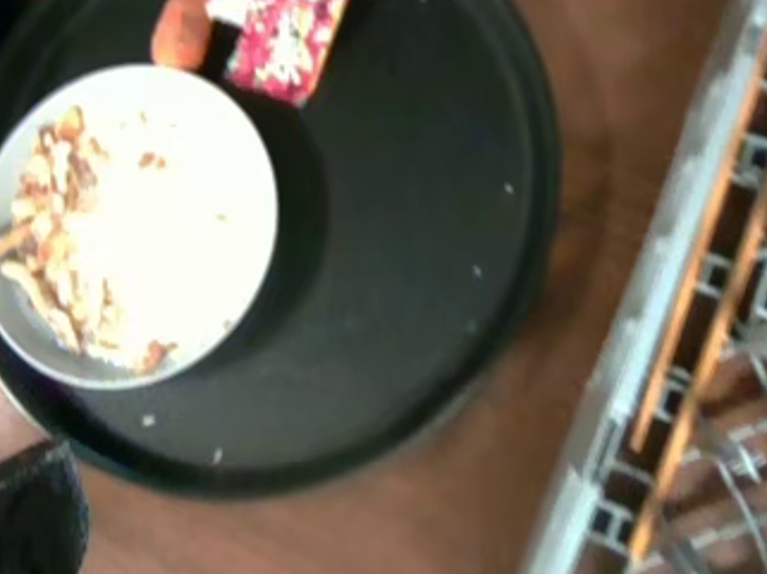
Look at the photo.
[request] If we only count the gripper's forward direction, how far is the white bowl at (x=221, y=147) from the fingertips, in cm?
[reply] about 35.2 cm
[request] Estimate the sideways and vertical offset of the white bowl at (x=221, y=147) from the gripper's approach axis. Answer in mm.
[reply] left 133 mm, then down 88 mm
